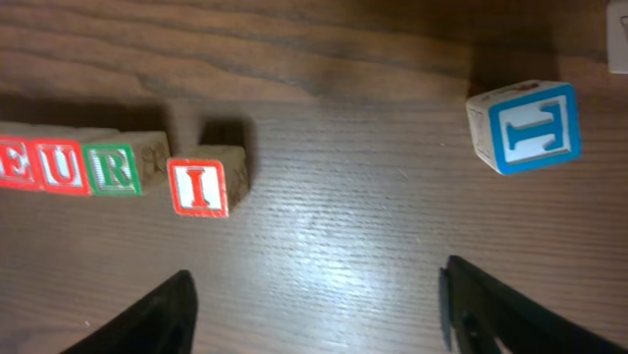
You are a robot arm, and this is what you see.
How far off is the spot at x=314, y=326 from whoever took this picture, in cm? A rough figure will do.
21

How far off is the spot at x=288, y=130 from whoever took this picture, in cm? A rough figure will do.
17

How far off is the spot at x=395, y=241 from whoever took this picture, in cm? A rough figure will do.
18

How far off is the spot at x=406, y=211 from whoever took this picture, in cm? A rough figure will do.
17

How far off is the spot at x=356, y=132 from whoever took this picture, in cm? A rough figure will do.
16

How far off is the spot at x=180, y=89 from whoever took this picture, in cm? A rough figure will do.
17

